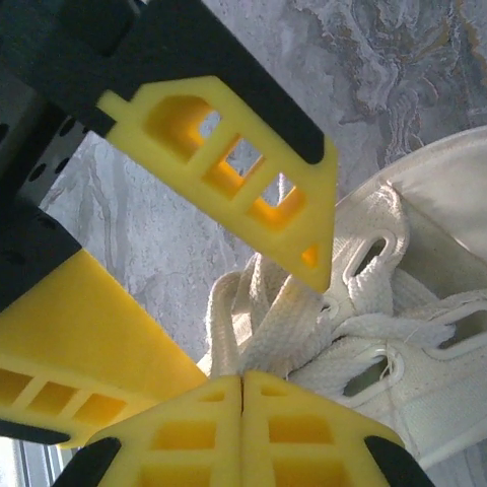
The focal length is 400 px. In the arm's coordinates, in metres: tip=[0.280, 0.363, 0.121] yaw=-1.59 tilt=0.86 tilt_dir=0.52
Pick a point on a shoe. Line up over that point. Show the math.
Shoe: pixel (480, 254)
Where the gripper would land: (297, 383)
Error right in the picture ≈ 0.054 m
Error up in the picture ≈ 0.036 m
Picture right, in the arm's axes = (cos(yaw), sin(yaw)) = (cos(-1.59), sin(-1.59)) = (-0.019, -1.000)
Picture up, in the arm's axes = (-sin(yaw), cos(yaw)) = (1.000, -0.019)
Move = error right × picture right + error up × picture up = 0.054 × (-0.019, -1.000) + 0.036 × (1.000, -0.019) = (0.035, -0.055) m
Target = tip + move = (0.280, 0.363) + (0.035, -0.055) = (0.315, 0.308) m
Length of the move = √(0.035² + (-0.055)²) = 0.065 m
Lined up before moving (within 0.02 m)? 0.065 ≥ 0.02, so no
